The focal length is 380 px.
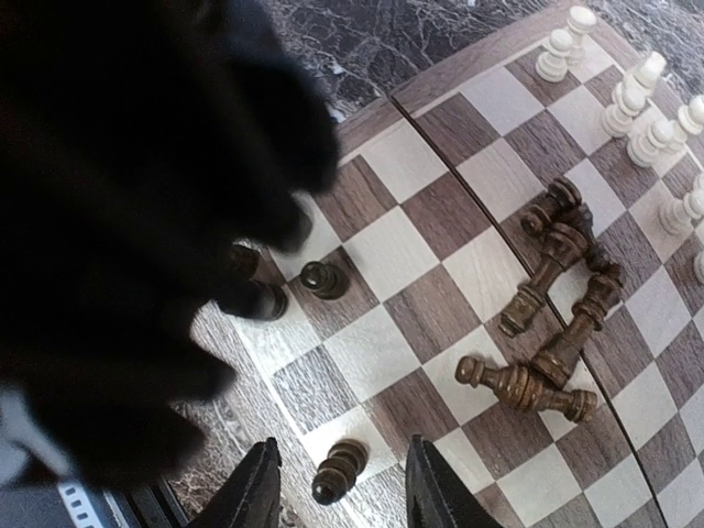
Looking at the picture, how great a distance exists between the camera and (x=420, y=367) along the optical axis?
14.7 cm

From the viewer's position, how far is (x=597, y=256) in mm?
126

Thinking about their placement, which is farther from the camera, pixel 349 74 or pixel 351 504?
pixel 349 74

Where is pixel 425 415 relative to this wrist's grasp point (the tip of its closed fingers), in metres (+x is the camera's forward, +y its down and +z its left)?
(0.050, 0.009, -0.034)

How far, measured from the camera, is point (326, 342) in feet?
0.517

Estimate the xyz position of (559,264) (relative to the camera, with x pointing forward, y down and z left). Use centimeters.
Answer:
(12.8, 0.0, -8.3)

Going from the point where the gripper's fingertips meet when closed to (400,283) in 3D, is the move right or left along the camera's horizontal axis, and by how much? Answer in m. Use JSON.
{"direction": "right", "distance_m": 0.024}

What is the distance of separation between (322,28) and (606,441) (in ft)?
0.925

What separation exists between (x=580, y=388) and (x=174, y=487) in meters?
0.224

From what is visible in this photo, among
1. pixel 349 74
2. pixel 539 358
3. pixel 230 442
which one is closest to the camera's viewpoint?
pixel 539 358

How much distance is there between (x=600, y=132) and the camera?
14.4cm

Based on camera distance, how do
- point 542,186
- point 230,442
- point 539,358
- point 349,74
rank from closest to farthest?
point 539,358
point 542,186
point 230,442
point 349,74

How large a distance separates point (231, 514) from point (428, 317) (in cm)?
10.9

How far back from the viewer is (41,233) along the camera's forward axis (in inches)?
0.78

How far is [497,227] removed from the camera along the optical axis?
0.487 ft

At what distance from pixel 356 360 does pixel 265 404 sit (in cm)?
4.7

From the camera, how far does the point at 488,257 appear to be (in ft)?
0.484

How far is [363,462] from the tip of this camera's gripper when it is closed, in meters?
0.054

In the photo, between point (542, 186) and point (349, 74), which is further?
point (349, 74)

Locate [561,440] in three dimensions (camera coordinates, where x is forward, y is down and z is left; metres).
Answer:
(0.128, 0.073, -0.092)

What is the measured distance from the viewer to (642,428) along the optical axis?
118mm

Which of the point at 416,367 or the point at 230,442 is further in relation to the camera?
the point at 230,442

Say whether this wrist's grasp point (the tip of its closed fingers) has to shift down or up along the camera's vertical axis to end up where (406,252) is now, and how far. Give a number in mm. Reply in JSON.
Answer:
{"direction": "up", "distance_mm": 57}

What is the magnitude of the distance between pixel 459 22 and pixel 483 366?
0.667 ft

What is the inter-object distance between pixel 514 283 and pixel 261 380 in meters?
0.117

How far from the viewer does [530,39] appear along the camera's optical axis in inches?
6.26

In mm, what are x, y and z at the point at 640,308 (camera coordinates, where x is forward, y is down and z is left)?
(128, 19, -130)
